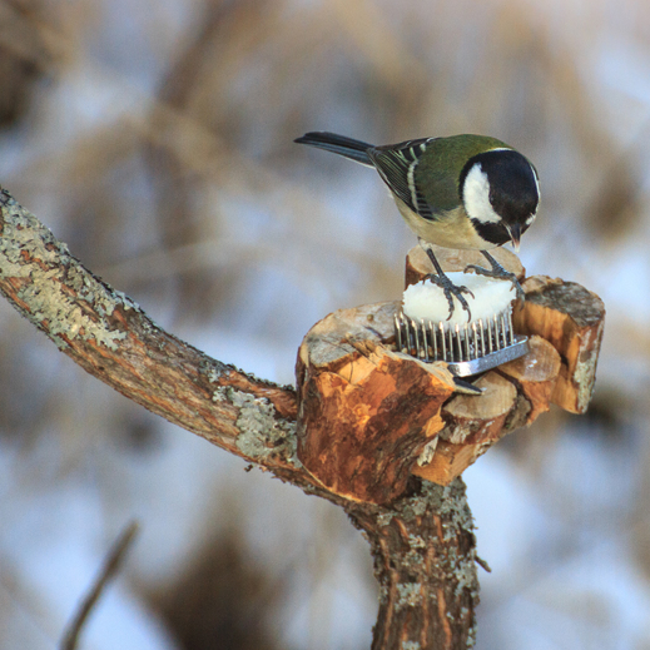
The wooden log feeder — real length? 127 mm.
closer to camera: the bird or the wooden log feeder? The wooden log feeder.
